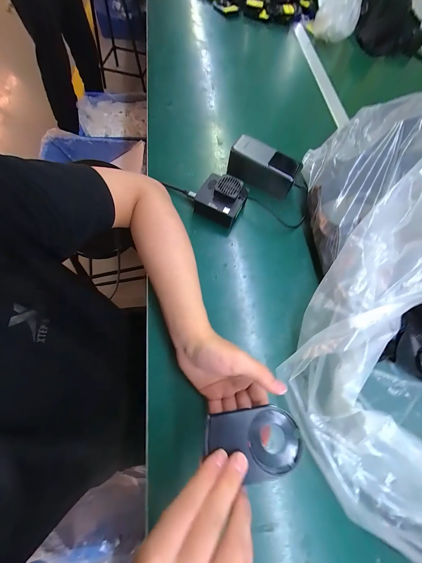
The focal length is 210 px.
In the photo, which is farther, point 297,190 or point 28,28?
point 28,28

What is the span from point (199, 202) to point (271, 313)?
0.218 metres

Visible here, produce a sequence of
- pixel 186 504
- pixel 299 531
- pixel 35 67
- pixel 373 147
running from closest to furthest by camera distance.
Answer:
pixel 186 504, pixel 299 531, pixel 373 147, pixel 35 67

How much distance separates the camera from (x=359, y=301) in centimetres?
25.3

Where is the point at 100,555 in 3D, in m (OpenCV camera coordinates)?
(-0.219, 0.543, 0.416)

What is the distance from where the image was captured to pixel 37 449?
0.188 metres

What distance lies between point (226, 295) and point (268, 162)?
0.256m

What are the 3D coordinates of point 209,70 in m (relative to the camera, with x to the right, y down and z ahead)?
(-0.006, -0.588, 0.586)

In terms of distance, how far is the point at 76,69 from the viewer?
120.4 centimetres

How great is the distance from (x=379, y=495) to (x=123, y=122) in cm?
174.7

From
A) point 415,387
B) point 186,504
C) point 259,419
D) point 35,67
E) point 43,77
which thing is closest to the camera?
point 186,504

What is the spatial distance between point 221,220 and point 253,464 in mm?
329

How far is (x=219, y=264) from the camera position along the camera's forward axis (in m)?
0.350

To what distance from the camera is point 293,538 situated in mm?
236

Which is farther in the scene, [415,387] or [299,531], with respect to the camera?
[415,387]

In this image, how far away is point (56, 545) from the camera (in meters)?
0.423

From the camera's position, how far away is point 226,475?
17.3 cm

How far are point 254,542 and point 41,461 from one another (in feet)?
0.793

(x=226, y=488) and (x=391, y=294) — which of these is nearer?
(x=226, y=488)

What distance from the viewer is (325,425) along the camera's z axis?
0.250 m

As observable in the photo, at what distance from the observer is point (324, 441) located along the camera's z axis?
9.88 inches

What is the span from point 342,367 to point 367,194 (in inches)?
10.65

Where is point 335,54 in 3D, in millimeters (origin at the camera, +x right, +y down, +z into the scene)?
(449, -817, 755)
